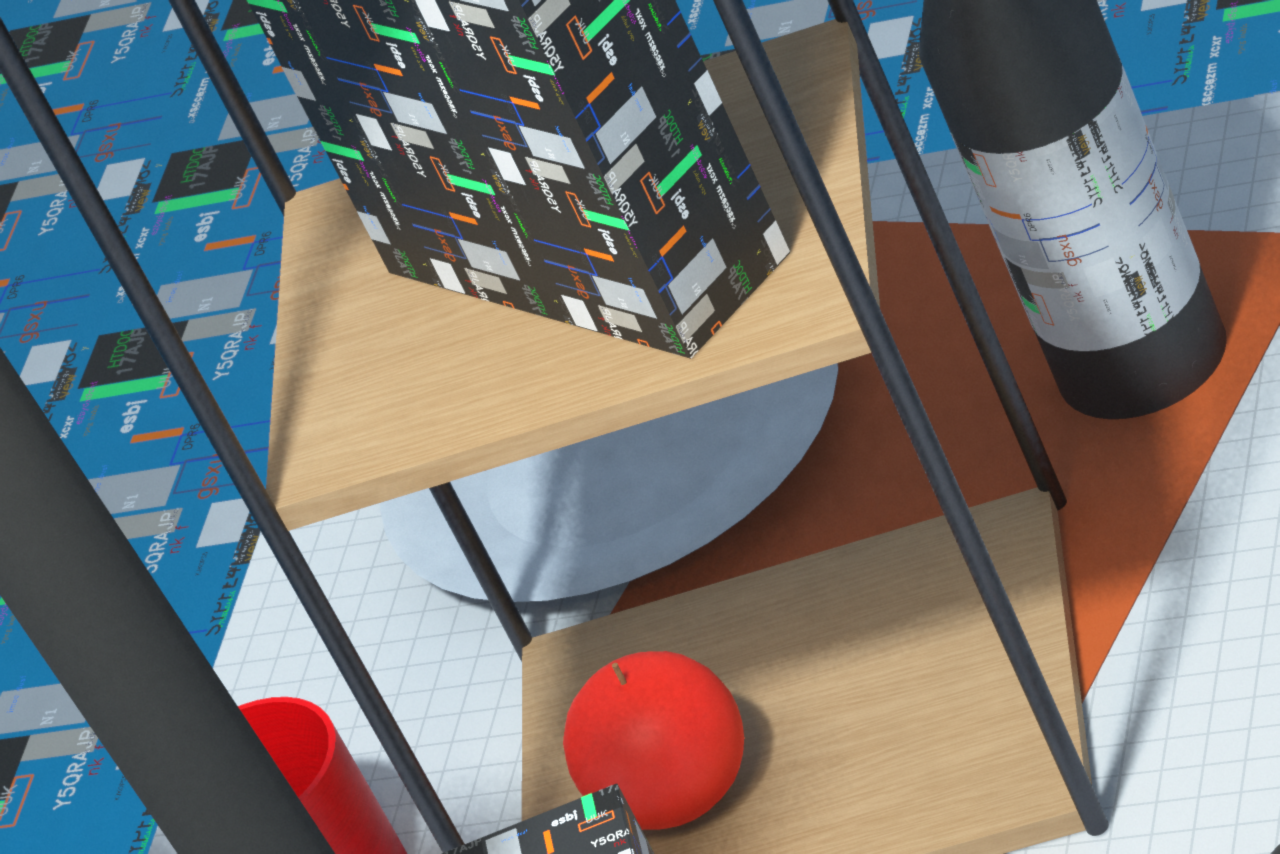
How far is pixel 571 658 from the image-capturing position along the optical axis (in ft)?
6.89

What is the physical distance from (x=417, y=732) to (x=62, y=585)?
2.052 ft

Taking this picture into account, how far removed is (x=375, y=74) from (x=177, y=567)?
1.68 meters

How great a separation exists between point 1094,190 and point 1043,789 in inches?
10.14

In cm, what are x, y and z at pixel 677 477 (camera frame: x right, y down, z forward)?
(1.7, 2.2, 217.9)

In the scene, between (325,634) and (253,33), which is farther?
(253,33)

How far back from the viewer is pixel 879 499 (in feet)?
6.96

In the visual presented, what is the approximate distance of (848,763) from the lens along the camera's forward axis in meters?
1.99

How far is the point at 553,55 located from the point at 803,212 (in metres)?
0.16

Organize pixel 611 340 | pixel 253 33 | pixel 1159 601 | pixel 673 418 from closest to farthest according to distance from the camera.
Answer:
pixel 611 340 < pixel 1159 601 < pixel 673 418 < pixel 253 33

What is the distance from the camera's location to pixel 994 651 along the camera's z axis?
200.6cm

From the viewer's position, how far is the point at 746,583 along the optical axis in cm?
209.5

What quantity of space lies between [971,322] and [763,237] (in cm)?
22.7

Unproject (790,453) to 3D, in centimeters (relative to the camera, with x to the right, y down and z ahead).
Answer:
(6.5, 1.1, 214.2)

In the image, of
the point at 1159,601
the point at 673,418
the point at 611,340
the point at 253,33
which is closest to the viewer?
the point at 611,340

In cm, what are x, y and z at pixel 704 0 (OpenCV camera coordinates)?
(4.9, -32.2, 373.3)

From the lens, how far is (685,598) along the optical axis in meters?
2.10

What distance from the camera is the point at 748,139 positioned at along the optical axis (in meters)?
1.88

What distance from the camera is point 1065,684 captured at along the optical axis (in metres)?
1.98

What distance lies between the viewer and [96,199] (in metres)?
1.72

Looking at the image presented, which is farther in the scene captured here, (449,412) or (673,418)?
(673,418)

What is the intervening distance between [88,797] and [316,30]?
5.111 feet

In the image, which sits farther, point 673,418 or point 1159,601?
point 673,418
